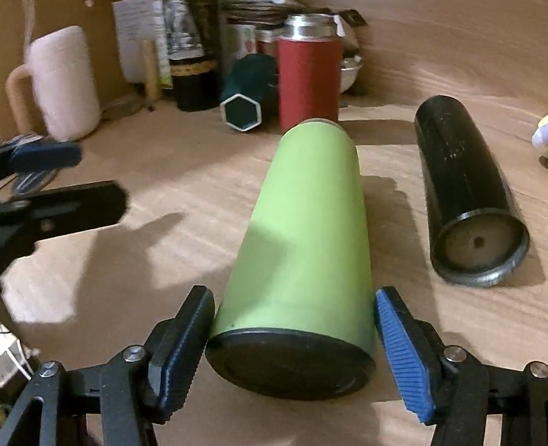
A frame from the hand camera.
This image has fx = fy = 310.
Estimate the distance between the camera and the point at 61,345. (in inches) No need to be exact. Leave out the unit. 6
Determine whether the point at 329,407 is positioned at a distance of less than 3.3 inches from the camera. No
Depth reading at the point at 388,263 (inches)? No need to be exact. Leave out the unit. 7
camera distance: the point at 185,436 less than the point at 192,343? No
